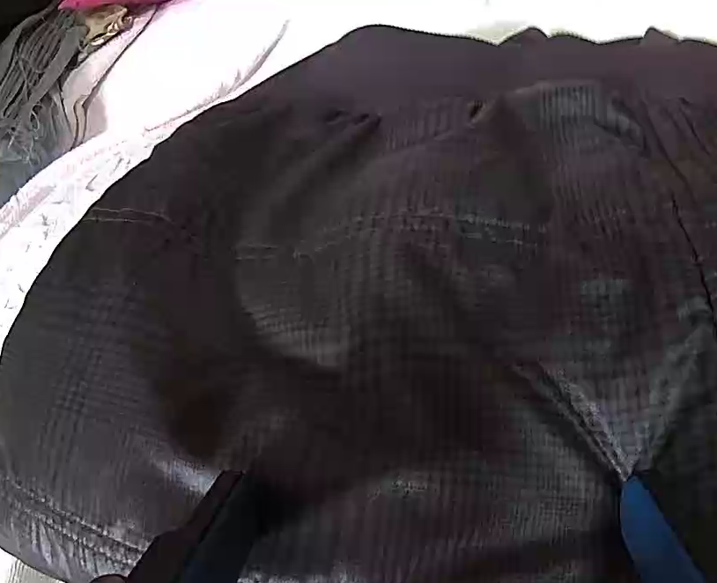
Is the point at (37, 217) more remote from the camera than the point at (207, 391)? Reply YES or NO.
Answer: YES
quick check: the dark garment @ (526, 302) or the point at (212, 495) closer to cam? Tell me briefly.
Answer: The point at (212, 495).
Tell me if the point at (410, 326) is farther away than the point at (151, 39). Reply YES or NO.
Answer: NO
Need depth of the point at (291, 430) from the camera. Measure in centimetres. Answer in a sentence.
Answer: I'd estimate 12.4 centimeters.
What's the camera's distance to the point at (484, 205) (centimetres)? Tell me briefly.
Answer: Estimated at 15.4 centimeters.
